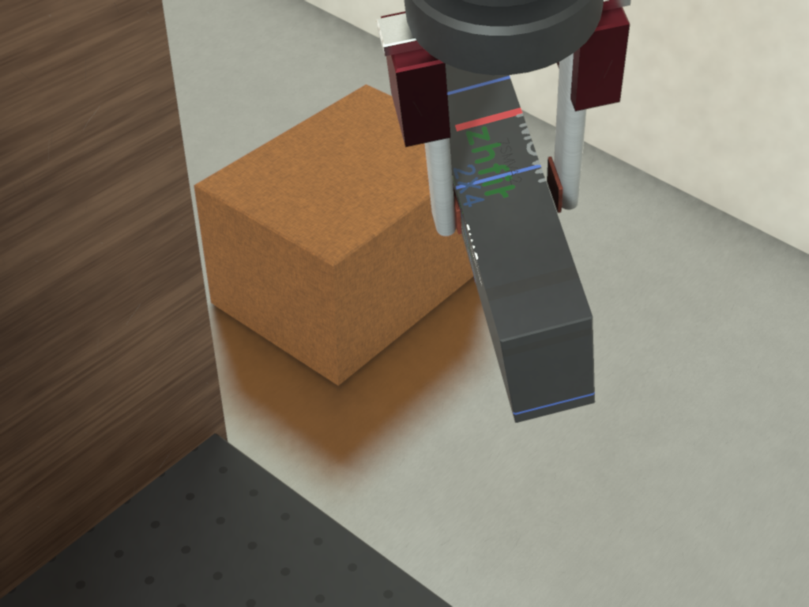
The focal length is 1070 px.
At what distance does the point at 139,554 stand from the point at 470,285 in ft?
5.63

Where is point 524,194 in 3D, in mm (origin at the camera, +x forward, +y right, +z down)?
(490, 55, -50)

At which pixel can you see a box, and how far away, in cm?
[518,250], 47.5 cm

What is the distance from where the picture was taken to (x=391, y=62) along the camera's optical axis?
1.378 feet

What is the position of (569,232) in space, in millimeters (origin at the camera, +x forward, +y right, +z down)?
(2600, 402, -172)

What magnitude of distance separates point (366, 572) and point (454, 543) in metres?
1.18

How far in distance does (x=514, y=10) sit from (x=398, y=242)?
1.76 meters

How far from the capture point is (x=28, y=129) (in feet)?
1.95

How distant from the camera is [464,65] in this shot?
392 millimetres

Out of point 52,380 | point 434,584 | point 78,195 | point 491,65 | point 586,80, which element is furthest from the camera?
point 434,584

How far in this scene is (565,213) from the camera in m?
2.66

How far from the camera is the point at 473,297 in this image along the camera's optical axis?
7.940ft

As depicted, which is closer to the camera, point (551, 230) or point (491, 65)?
point (491, 65)

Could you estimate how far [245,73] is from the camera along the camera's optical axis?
10.281ft

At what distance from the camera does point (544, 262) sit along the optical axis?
1.543 ft

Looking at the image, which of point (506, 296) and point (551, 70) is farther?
point (551, 70)

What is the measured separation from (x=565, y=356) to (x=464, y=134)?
119 millimetres

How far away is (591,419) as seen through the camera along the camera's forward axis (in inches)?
84.77
